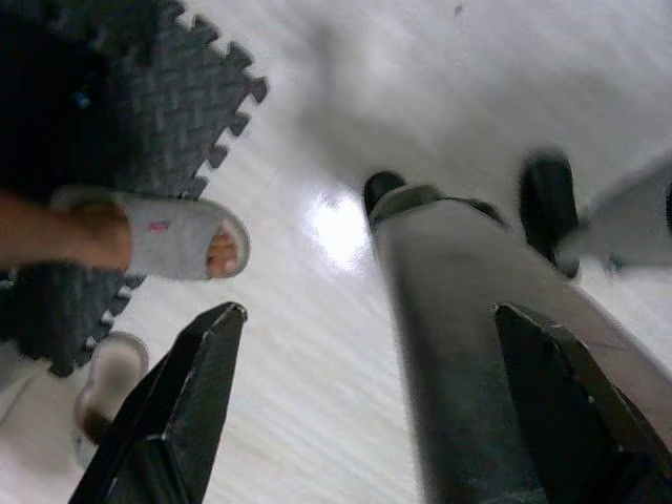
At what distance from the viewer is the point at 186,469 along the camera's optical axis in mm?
75

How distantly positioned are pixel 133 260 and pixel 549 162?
0.574 m

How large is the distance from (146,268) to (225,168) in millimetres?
173

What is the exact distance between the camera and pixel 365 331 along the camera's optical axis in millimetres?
652

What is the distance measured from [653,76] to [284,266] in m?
0.554

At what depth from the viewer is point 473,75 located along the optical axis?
1.834 ft

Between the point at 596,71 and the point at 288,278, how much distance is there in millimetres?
499

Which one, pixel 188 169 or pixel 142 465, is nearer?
pixel 142 465

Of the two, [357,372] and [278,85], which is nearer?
[278,85]

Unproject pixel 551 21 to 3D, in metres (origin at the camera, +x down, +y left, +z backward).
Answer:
(-0.289, -0.269, -0.542)

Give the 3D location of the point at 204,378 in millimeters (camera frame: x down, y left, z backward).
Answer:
(25, 26, -83)

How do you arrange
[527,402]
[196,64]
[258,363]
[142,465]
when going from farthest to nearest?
[258,363]
[196,64]
[527,402]
[142,465]

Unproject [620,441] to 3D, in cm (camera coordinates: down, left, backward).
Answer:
(3.0, -4.4, -6.7)

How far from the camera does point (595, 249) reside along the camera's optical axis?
0.454m

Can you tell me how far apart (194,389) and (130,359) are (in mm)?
655

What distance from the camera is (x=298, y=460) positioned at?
70.5 centimetres

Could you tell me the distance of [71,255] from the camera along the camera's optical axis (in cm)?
49.9

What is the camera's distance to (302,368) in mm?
667

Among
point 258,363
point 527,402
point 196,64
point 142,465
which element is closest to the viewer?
point 142,465

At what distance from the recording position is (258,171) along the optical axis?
0.589 m

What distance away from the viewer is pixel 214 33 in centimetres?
54.5

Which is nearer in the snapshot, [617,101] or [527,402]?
[527,402]

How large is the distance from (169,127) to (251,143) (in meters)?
0.108
